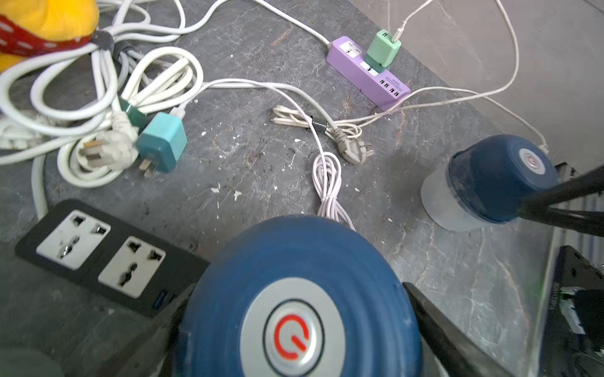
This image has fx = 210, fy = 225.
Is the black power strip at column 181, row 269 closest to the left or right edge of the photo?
left
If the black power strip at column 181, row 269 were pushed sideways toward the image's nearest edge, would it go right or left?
left
